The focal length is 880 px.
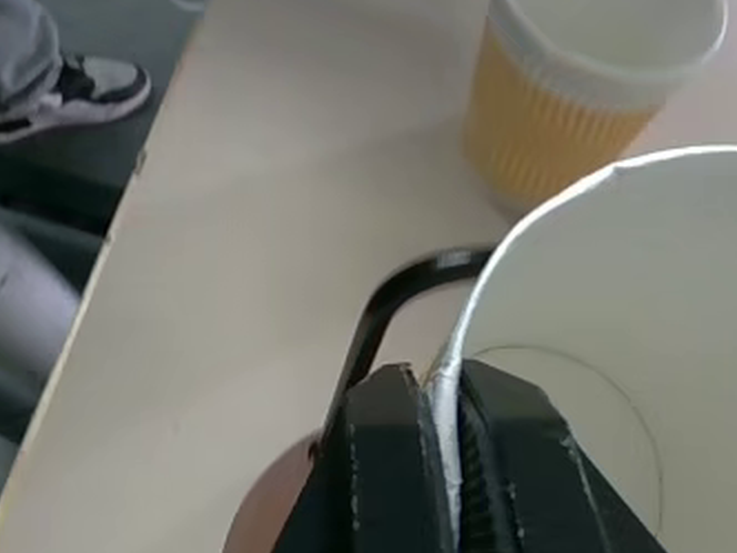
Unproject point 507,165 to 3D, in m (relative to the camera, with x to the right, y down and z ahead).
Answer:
(0.048, -0.037, 0.306)

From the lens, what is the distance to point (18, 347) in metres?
0.457

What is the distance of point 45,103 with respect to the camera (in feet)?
4.257

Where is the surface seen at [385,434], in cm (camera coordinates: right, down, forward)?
(0.1, 1.3, 7.3)

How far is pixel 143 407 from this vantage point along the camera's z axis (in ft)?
0.878

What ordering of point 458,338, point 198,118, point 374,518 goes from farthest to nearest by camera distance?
1. point 198,118
2. point 458,338
3. point 374,518

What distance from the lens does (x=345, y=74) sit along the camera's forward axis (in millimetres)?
348

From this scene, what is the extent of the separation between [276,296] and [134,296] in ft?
0.153

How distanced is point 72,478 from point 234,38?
0.597 feet

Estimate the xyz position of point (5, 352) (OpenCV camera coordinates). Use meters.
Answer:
(-0.189, 0.040, 0.451)

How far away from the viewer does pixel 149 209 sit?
0.303 metres

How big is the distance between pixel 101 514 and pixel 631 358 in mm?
169

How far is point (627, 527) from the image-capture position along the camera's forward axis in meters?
0.067

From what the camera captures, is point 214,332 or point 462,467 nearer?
point 462,467

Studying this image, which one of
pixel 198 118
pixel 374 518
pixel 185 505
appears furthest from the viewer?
pixel 198 118

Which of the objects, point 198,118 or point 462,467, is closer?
point 462,467

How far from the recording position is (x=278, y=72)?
0.342 m

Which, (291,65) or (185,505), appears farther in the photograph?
(291,65)

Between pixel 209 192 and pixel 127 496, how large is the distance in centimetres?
11.1

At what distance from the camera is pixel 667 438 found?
0.152 meters

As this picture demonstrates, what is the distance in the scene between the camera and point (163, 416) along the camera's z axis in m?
0.267

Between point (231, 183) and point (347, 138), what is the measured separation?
4.8 centimetres

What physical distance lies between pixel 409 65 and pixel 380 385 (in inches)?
11.40
